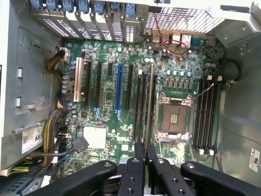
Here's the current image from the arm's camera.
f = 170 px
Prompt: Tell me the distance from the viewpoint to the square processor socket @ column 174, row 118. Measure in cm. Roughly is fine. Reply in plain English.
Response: Looking through the camera, the square processor socket @ column 174, row 118 is about 35cm away.

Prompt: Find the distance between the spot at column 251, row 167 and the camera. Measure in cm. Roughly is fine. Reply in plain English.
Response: The picture puts the spot at column 251, row 167 at a depth of 25cm.

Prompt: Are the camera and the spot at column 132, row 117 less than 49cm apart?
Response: yes

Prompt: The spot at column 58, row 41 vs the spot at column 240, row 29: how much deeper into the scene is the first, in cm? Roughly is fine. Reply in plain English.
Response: The spot at column 58, row 41 sits deeper in the scene than the spot at column 240, row 29, by 9cm.

